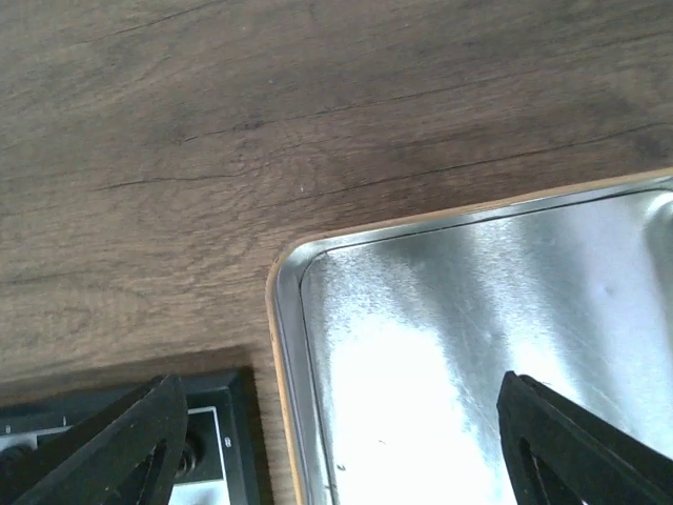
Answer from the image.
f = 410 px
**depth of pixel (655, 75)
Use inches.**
Approximately 7.2 inches

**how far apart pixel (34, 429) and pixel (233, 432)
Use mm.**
Approximately 105 millimeters

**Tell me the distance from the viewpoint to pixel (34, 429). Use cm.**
Approximately 20.2 centimeters

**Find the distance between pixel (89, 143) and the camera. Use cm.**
Approximately 22.9 centimeters

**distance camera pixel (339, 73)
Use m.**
Approximately 0.208 meters

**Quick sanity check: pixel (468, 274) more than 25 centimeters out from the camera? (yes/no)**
No

